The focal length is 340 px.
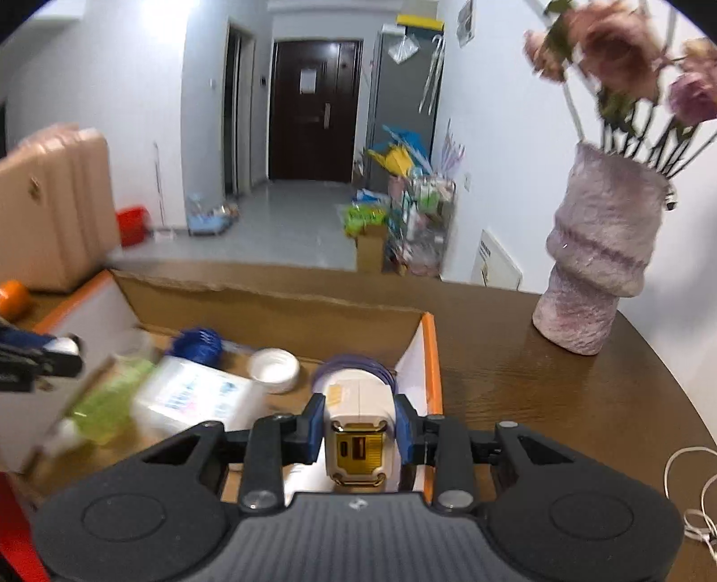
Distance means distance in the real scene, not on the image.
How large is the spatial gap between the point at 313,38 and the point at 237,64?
128.3 centimetres

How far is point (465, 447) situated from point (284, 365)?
0.21 m

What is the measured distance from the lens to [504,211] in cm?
110.1

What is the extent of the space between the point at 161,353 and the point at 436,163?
2.46m

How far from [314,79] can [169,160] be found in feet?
8.39

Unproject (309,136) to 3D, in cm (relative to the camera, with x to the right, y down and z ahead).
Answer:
(-68.1, -251.5, 400.9)

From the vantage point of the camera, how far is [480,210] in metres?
1.34

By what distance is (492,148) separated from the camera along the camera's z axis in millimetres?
1201

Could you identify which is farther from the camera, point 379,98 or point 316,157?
point 316,157

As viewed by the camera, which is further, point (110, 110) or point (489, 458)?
point (110, 110)

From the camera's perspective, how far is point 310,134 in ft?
13.07

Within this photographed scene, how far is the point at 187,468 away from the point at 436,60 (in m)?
3.02

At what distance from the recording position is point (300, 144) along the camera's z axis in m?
4.07

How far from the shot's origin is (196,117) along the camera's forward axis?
2.21 m

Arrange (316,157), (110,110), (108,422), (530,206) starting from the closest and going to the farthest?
(108,422) < (530,206) < (110,110) < (316,157)

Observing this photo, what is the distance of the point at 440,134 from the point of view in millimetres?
2171

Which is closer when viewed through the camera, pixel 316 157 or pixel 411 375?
pixel 411 375

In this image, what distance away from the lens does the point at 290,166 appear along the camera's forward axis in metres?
4.24

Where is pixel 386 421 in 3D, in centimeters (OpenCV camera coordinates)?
(1.1, 4.1, 13.1)

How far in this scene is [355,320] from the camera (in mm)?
275

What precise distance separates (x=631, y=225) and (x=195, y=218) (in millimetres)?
2951

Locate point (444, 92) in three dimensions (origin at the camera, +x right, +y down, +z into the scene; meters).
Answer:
(0.648, -1.748, 2.051)

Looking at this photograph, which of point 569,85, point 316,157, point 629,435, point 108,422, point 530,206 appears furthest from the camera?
point 316,157
